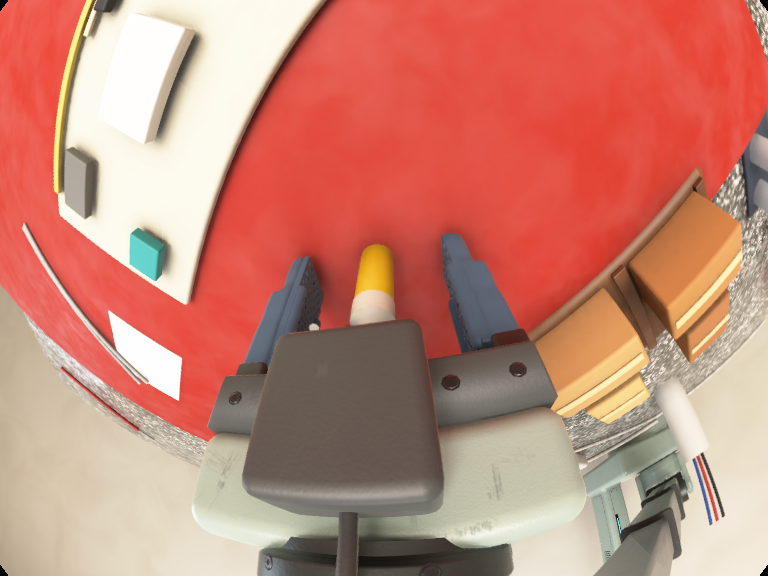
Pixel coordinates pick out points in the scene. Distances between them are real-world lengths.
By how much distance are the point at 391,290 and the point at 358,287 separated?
1.5cm

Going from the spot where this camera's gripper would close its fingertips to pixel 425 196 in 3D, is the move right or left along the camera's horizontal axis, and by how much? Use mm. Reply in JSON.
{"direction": "right", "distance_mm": 23}

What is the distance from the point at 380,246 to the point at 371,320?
0.053 metres

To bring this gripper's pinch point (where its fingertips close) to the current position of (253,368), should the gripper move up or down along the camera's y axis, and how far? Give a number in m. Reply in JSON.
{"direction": "down", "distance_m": 0.041}

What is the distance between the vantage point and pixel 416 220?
143mm

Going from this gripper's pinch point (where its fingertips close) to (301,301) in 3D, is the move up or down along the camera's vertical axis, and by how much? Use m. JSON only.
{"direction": "down", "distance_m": 0.018}

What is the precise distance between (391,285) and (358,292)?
1.6 cm

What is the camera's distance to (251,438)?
4.0cm

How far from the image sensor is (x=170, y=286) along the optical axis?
0.536 feet

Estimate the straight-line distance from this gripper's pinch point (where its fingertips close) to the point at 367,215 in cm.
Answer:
3.0

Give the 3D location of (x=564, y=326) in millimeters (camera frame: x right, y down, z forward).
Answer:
(128, 27, 173)

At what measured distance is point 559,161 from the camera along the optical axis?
117 millimetres

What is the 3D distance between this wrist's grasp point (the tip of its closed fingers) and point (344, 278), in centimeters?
2.3

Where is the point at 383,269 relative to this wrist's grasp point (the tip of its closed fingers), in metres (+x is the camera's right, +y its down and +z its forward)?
(0.003, 0.004, -0.023)

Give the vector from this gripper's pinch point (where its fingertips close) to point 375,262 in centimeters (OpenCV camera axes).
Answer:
(-0.1, 0.0, -2.0)

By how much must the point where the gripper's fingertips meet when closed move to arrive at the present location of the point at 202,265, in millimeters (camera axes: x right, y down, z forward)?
(-117, -3, 4)

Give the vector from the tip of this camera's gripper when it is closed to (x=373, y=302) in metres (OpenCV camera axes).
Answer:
(-0.001, 0.018, -0.044)

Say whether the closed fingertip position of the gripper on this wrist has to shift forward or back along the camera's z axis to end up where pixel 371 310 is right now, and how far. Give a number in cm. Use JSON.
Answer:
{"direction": "back", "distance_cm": 4.6}

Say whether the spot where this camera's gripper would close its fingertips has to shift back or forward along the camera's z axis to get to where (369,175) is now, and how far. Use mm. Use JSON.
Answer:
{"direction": "back", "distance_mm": 29}

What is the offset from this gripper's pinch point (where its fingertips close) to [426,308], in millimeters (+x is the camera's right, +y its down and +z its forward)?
(30, 25, 22)
